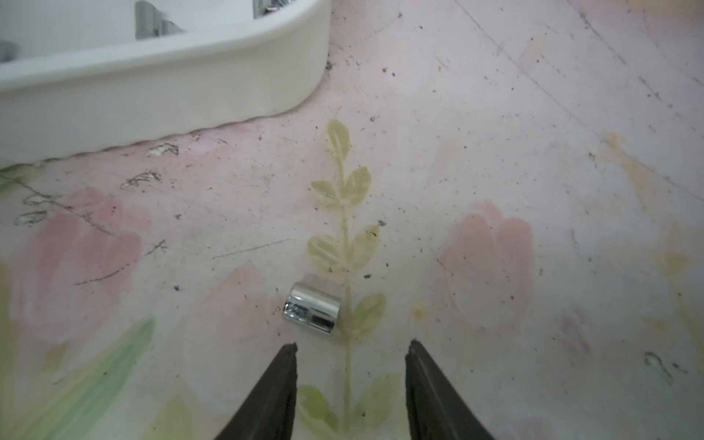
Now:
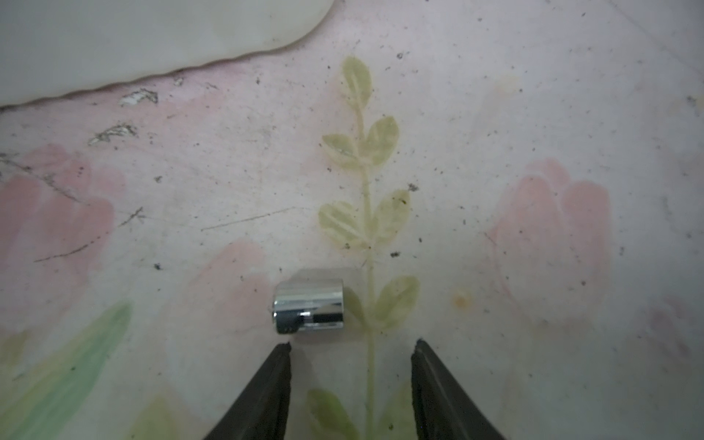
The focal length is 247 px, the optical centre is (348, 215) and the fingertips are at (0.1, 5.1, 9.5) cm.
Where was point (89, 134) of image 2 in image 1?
[121, 179]
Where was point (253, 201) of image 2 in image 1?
[255, 234]
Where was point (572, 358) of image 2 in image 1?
[503, 357]
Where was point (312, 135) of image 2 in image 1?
[303, 181]
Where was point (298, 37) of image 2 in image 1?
[293, 106]
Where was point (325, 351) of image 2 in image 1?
[312, 354]
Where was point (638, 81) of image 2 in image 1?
[553, 140]
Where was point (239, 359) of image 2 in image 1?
[243, 362]
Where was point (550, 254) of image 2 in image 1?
[487, 275]
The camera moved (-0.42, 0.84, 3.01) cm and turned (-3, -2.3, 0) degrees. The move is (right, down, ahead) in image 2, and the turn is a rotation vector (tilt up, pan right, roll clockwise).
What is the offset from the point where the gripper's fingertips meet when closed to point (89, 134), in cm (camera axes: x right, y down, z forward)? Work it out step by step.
Same point in image 1: (121, 179)
Lens distortion: small
With the camera's turn undone = (121, 179) rotated by (3, 2.3, 0) degrees = (137, 167)
Disparity in x = 137 − 89 = 48 px
Pixels from centre = 137 − 348 = -211 px
Depth = (focal length × move right − pixels from centre × move ahead) ÷ disparity = (247 × (-0.42) − (-211) × 3.01) ÷ 48 = (-103.74 − (-635.11)) ÷ 48 = 531.37 ÷ 48 = 11.1 cm
Right of the camera ≈ -11.7 cm
Down from the camera ≈ -3.4 cm
Offset = (right, down, depth) − fingertips = (-11.7, -3.4, 11.1) − (0.1, 5.1, 9.5) = (-11.8, -8.5, 1.6) cm
Between the fingers? no
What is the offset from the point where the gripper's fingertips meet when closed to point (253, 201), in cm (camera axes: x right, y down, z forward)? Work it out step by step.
Same point in image 1: (255, 234)
Lens distortion: small, but non-square pixels can throw off triangulation
Depth by eye ≈ 10.8 cm
Right of the camera = (x − centre x) × depth ÷ focal length = (253 − 348) × 10.8 ÷ 247 = -4.2 cm
Down from the camera = (y − centre y) × depth ÷ focal length = (201 − 215) × 10.8 ÷ 247 = -0.6 cm
Offset = (right, down, depth) − fingertips = (-4.2, -0.6, 10.8) − (0.1, 5.1, 9.5) = (-4.3, -5.7, 1.3) cm
Between the fingers? no
